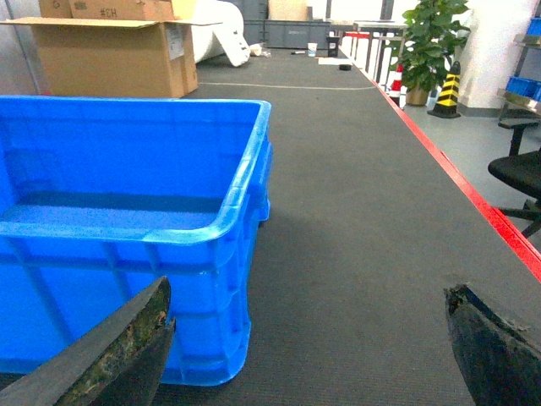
Input: Say the depth of point (117, 319). Give it in millimeters. No need to be exact.
Output: It's about 78 mm away.
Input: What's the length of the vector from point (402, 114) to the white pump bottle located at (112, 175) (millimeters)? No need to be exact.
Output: The camera can't see the white pump bottle from here.
Input: Which is the more distant of point (356, 296) and the box located at (101, 288)?
Output: Point (356, 296) is deeper.
